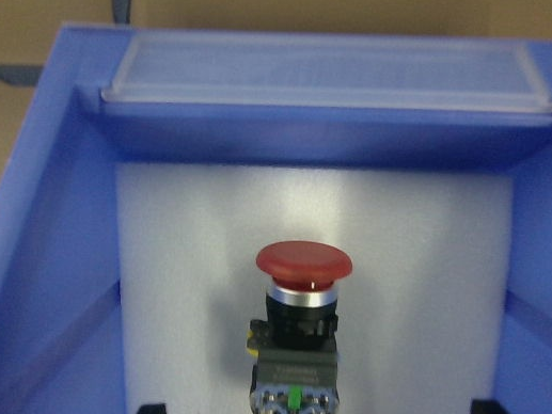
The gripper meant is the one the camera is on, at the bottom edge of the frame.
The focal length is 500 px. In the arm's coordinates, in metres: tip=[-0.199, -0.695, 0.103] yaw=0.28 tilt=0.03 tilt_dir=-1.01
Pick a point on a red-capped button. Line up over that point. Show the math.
Red-capped button: at (300, 266)
Spot straight below the gripper: (308, 365)
Gap right in the image ≈ -0.003 m
Gap up in the image ≈ 0.041 m
Image right, in the arm's axes = (cos(yaw), sin(yaw)) = (cos(0.28), sin(0.28)) = (0.961, 0.276)
Image up, in the arm's axes = (-sin(yaw), cos(yaw)) = (-0.276, 0.961)
Move = gap right * image right + gap up * image up = -0.003 * (0.961, 0.276) + 0.041 * (-0.276, 0.961) = (-0.014, 0.039) m
Target = tip + move = (-0.199, -0.695) + (-0.014, 0.039) = (-0.213, -0.656) m
Length of the move = sqrt((-0.014)^2 + 0.039^2) = 0.041 m
Lined up to begin with (within 0.02 m)? 0.041 >= 0.02, so no
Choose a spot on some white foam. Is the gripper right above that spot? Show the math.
White foam: at (425, 237)
Spot straight below the gripper: (308, 365)
Gap right in the image ≈ 0.054 m
Gap up in the image ≈ 0.047 m
Image right, in the arm's axes = (cos(yaw), sin(yaw)) = (cos(0.28), sin(0.28)) = (0.961, 0.276)
Image up, in the arm's axes = (-sin(yaw), cos(yaw)) = (-0.276, 0.961)
Move = gap right * image right + gap up * image up = 0.054 * (0.961, 0.276) + 0.047 * (-0.276, 0.961) = (0.039, 0.060) m
Target = tip + move = (-0.199, -0.695) + (0.039, 0.060) = (-0.160, -0.635) m
Length of the move = sqrt(0.039^2 + 0.060^2) = 0.072 m
Lined up (within 0.02 m)? 0.072 >= 0.02, so no
